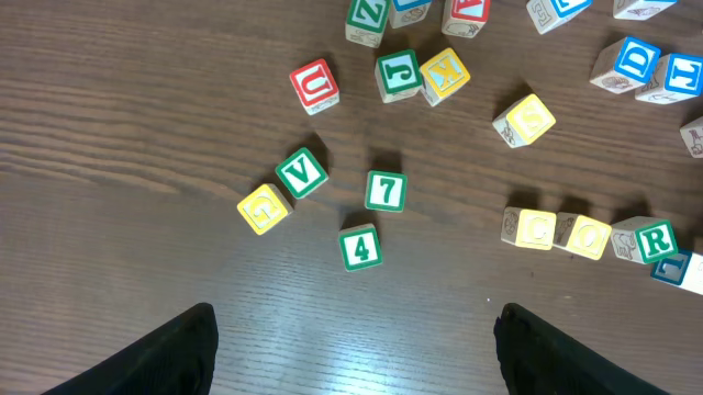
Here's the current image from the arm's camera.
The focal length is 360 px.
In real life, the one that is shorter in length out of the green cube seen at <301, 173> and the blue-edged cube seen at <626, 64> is the green cube.
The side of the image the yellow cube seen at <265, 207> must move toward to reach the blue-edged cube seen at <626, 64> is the right.
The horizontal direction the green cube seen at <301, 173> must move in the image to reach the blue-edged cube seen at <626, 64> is right.
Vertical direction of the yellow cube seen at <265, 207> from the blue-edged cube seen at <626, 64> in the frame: down
